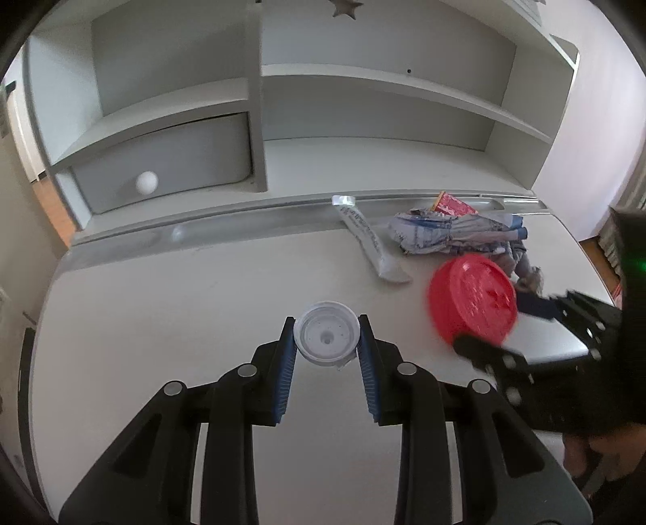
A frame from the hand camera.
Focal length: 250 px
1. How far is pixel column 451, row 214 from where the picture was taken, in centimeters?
Roughly 22.8 centimeters.
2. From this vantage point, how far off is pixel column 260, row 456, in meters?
Roughly 0.106 meters.
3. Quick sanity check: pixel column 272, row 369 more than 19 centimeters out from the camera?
No.
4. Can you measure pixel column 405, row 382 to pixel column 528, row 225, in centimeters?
Roughly 35.4 centimeters.
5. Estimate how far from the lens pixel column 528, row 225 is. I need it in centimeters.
Roughly 27.2 centimeters.
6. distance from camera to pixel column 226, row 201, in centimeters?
Roughly 24.0 centimeters.
